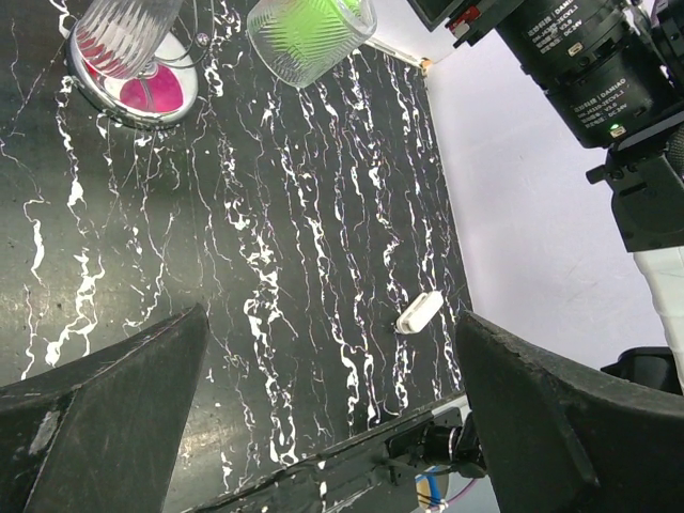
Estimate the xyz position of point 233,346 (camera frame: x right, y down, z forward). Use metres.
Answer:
(-0.123, 0.106, 0.510)

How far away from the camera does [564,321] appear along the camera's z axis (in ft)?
2.62

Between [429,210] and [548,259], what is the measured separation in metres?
0.25

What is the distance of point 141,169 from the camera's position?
0.48 meters

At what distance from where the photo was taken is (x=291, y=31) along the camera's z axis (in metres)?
0.29

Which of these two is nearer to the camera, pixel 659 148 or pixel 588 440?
pixel 588 440

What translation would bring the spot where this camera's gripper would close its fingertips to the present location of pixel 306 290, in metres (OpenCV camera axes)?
(-0.038, 0.025, 0.453)

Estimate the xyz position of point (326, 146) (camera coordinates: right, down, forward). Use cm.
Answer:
(-1.3, -18.6, 69.4)

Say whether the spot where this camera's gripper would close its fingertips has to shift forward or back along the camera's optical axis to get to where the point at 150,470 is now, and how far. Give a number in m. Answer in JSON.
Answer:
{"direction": "back", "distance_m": 0.045}

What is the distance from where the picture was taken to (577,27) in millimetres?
234

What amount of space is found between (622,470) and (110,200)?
493 millimetres

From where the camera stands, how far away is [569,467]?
7.5 centimetres

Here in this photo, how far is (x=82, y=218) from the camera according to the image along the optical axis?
43.0 centimetres

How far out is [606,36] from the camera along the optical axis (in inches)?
9.25

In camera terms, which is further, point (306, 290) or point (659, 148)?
point (306, 290)

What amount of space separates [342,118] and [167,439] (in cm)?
69.4

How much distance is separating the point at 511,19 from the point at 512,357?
228mm

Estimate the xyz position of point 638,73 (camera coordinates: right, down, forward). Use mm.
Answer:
(178, -109, 242)

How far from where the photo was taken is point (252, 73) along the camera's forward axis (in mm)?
625

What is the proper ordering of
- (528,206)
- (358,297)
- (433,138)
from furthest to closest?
(433,138), (528,206), (358,297)

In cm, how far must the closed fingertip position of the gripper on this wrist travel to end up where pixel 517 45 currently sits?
21.6

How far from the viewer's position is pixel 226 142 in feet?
1.86

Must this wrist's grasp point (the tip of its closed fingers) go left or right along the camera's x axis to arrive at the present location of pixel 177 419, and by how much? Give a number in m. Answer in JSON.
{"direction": "left", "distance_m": 0.044}

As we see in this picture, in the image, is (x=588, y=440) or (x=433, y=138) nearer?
(x=588, y=440)

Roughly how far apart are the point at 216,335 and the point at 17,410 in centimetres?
45.3

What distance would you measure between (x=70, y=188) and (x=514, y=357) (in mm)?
466

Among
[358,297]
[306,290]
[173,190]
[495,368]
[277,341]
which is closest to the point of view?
[495,368]
